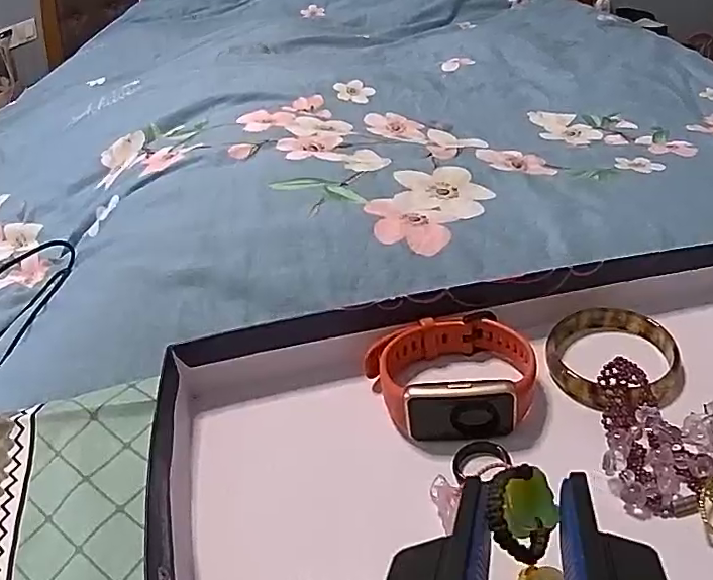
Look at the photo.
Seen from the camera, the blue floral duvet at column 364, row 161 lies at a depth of 24.1 inches.
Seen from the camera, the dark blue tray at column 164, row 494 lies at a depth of 8.3 inches.
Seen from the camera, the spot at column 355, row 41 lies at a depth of 49.5 inches.
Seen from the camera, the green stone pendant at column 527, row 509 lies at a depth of 4.6 inches.
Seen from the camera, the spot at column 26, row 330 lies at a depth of 19.4 inches.
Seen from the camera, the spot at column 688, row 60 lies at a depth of 41.1 inches.
